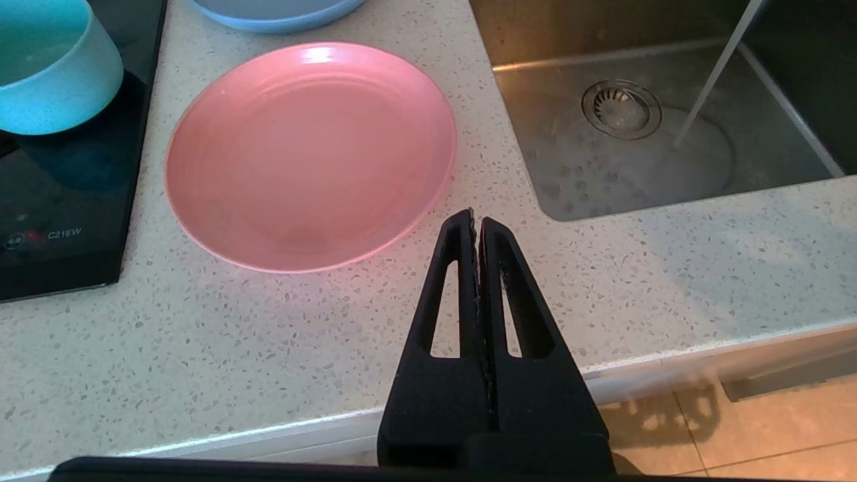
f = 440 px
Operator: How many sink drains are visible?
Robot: One drain
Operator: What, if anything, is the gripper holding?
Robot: The gripper is not holding anything; its black fingers are closed together and empty.
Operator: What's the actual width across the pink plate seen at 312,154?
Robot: 20.7cm
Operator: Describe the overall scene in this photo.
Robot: A black gripper extends over a pale speckled kitchen countertop with a round pink plate on it. A blue dish is partly visible at the top edge, and a turquoise bowl-like container sits over a black glossy appliance on the left. On the right is a metal sink with a drain, and a tiled floor shows below the counter.
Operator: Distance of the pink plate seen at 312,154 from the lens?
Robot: 34.4cm
